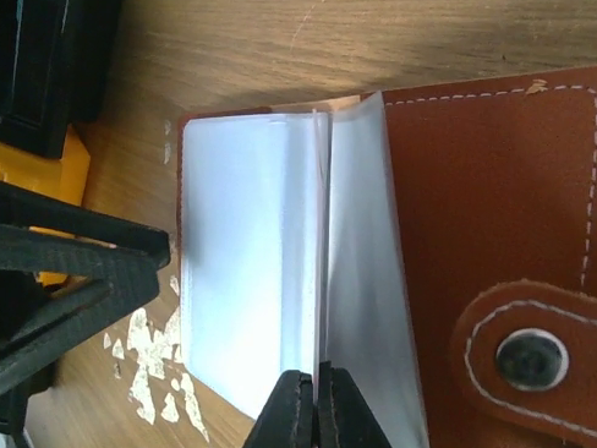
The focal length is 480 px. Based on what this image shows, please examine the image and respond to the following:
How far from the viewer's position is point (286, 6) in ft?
0.49

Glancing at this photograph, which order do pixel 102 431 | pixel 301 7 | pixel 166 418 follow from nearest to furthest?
pixel 301 7, pixel 166 418, pixel 102 431

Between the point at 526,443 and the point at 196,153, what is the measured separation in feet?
0.45

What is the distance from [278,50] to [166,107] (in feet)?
0.25

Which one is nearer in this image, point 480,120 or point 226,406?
point 480,120

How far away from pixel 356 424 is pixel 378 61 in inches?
3.58

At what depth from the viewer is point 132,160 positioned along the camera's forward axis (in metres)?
0.24

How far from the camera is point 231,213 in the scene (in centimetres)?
16.0

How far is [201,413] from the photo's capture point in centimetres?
20.4

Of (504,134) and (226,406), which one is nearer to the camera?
(504,134)

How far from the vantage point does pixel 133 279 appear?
16.2 centimetres

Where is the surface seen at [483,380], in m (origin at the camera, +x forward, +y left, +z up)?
(0.097, -0.038, -0.032)

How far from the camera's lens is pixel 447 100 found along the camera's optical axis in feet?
0.35

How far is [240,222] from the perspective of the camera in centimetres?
15.6

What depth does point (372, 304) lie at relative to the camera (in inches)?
4.62

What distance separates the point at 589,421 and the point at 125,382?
0.24 metres

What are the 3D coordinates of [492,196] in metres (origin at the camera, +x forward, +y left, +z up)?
(0.099, -0.041, 0.006)
